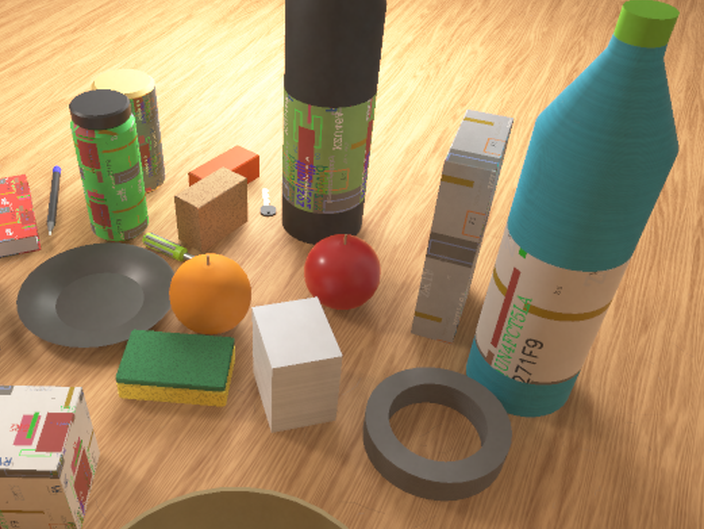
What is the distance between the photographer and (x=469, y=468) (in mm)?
523

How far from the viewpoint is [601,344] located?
2.203ft

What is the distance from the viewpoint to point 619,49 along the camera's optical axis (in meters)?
0.441

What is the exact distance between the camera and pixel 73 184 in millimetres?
806

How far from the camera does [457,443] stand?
0.569 m

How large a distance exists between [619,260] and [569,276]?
0.110 feet

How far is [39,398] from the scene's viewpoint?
46.8 centimetres

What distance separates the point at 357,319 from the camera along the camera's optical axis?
67.0 cm

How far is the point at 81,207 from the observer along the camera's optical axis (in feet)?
2.537

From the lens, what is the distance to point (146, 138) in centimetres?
76.1

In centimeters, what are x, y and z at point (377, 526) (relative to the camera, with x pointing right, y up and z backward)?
(1.9, -18.8, -50.4)

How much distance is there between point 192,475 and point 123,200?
11.93 inches

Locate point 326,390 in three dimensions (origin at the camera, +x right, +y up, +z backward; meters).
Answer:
(-0.020, -0.097, -0.547)

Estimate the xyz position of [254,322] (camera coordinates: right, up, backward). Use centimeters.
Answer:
(-7.7, -4.6, -55.9)
